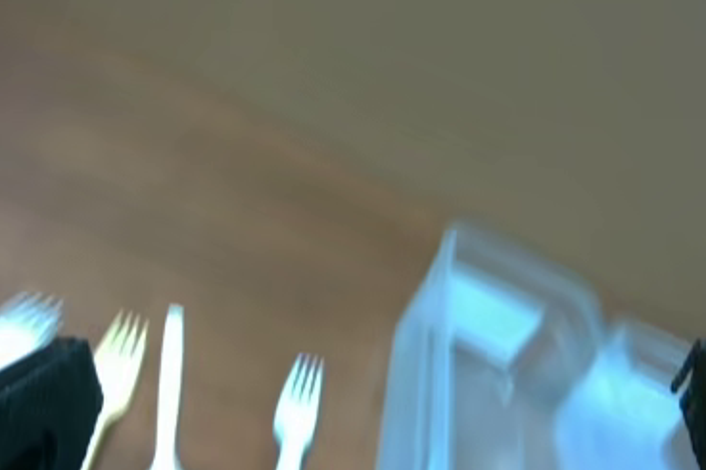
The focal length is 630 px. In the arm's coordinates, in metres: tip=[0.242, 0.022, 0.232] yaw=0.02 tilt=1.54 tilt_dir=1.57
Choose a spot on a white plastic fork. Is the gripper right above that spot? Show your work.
White plastic fork: at (22, 325)
Going straight down, the gripper lands: below the image
Error right in the image ≈ -0.098 m
Error up in the image ≈ 0.182 m
Image right, in the arm's axes = (cos(yaw), sin(yaw)) = (cos(0.02), sin(0.02)) = (1.000, 0.020)
Image up, in the arm's axes = (-sin(yaw), cos(yaw)) = (-0.020, 1.000)
Move = error right × image right + error up × image up = -0.098 × (1.000, 0.020) + 0.182 × (-0.020, 1.000) = (-0.102, 0.180) m
Goal = tip + move = (0.242, 0.022) + (-0.102, 0.180) = (0.140, 0.202) m
Length of the move = √((-0.102)² + 0.180²) = 0.207 m
Lined up (within 0.02 m)? 0.207 ≥ 0.02, so no
